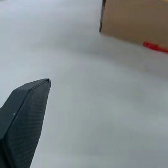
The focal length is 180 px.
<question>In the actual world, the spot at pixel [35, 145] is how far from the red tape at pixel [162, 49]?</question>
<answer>184mm</answer>
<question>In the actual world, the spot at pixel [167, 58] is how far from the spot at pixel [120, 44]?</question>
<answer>54mm</answer>
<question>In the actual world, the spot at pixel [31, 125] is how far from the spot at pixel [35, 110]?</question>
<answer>7mm</answer>
